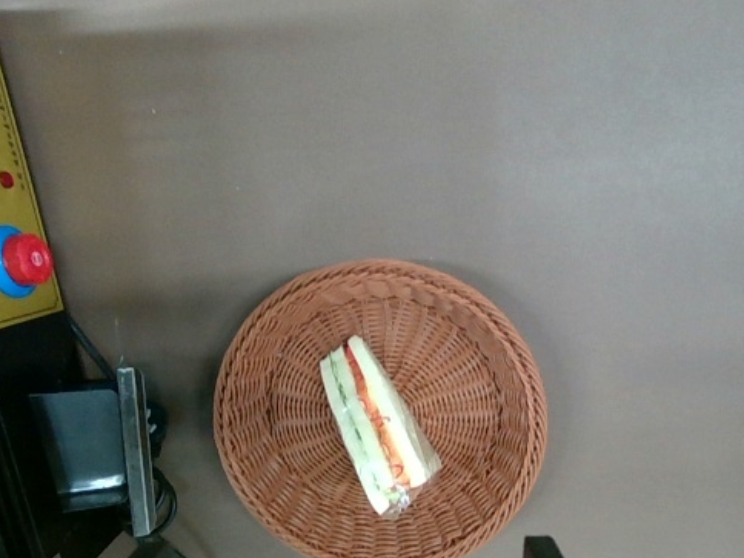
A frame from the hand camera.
Prompt: If the sandwich were set centered on the basket at column 461, row 368, would some of the basket at column 461, row 368 still show around it when seen from above?
Response: Yes.

Prompt: If a gripper carried one of them right in front of its camera, which would leave more of the scene visible, the basket at column 461, row 368 or the sandwich?
Response: The sandwich.

